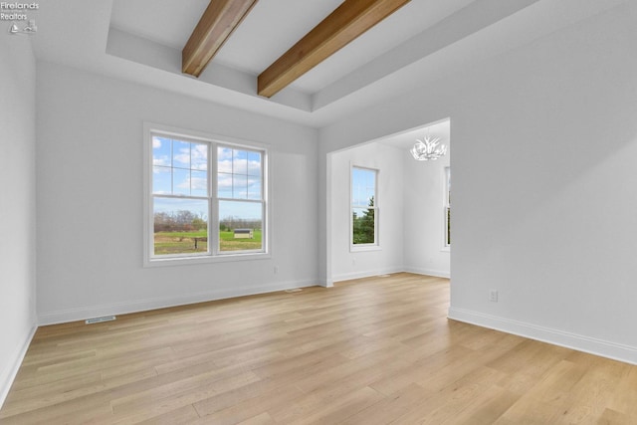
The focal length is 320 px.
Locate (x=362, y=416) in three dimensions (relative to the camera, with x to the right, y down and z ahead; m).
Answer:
(0.25, 1.16, 1.81)

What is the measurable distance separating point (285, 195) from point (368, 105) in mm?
1976

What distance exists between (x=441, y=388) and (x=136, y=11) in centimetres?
416

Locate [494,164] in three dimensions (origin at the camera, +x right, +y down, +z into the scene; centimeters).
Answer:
(186, -51, 337)

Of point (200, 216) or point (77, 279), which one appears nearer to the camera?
point (77, 279)

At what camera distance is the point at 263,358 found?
2.60 meters

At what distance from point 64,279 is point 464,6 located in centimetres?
492

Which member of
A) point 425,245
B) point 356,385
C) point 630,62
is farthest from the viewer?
point 425,245

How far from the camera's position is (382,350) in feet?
9.03

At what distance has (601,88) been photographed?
2.69 m

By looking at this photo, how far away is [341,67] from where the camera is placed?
408cm

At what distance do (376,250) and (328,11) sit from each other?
15.9ft

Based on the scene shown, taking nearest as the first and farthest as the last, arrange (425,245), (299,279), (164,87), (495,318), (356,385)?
(356,385), (495,318), (164,87), (299,279), (425,245)

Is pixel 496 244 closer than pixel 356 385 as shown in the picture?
No

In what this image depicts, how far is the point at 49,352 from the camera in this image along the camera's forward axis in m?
2.70

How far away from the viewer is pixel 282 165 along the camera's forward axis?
539cm

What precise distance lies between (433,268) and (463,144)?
3.82 metres

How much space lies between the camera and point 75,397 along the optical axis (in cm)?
202

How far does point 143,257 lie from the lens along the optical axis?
4.02 metres

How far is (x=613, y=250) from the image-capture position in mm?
2613

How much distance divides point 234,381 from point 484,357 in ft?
6.48

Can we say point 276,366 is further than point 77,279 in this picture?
No

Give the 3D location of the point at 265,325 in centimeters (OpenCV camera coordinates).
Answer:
(-57, 122, 342)
